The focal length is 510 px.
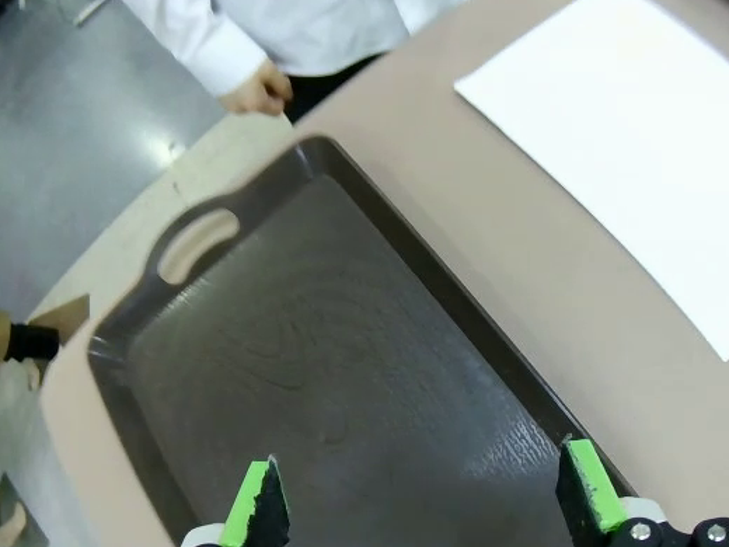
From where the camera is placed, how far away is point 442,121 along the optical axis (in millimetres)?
397

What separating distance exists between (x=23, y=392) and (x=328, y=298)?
1.822 meters

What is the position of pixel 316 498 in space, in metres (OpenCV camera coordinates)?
(-0.036, 0.159, 0.335)

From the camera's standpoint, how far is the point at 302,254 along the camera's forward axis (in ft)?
1.292

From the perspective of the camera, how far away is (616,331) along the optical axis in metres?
0.313

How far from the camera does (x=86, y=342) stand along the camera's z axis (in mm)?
412

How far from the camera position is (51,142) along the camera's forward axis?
6.634ft

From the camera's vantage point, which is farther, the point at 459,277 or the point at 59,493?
the point at 59,493

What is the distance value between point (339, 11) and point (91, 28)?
2479mm

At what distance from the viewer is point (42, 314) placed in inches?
66.65

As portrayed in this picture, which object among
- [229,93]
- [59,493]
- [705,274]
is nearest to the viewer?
[705,274]

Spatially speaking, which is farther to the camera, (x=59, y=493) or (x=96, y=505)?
(x=59, y=493)

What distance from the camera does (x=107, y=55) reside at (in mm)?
2102

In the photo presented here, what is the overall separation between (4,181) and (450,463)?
2630 mm

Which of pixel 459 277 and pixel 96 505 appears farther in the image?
pixel 96 505

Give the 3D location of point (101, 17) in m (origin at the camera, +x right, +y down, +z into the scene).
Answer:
(-1.436, -1.401, 2.262)

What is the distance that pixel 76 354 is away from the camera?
0.449 m

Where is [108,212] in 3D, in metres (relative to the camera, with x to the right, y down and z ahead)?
(-0.950, -0.235, 1.718)

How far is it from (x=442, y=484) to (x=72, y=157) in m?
2.174

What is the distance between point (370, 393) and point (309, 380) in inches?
1.88

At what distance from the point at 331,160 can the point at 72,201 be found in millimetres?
1851

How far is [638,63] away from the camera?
36.2 centimetres

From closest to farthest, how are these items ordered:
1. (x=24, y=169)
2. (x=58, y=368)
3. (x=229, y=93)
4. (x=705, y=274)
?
(x=705, y=274), (x=58, y=368), (x=229, y=93), (x=24, y=169)
